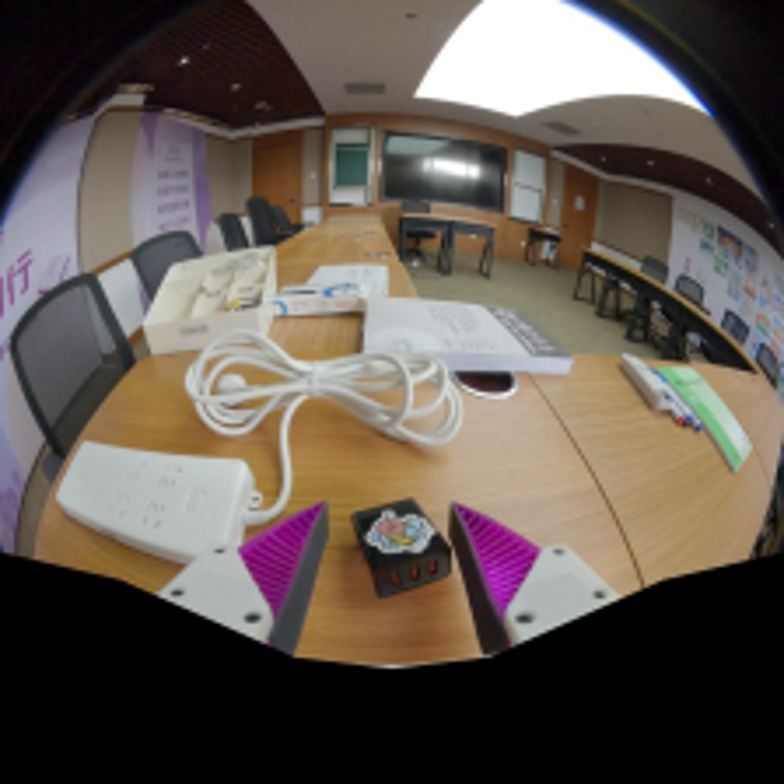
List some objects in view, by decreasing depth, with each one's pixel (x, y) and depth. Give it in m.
black office chair: [414, 253]; 4.222 m
large black screen: [439, 169]; 4.214 m
black office chair: [285, 225]; 2.506 m
black office chair: [264, 229]; 2.008 m
black office chair: [232, 229]; 1.451 m
black office chair: [159, 253]; 0.885 m
white book: [372, 278]; 0.658 m
white book: [467, 337]; 0.389 m
white power strip: [631, 369]; 0.378 m
white cardboard box: [166, 327]; 0.361 m
black usb charger: [404, 551]; 0.150 m

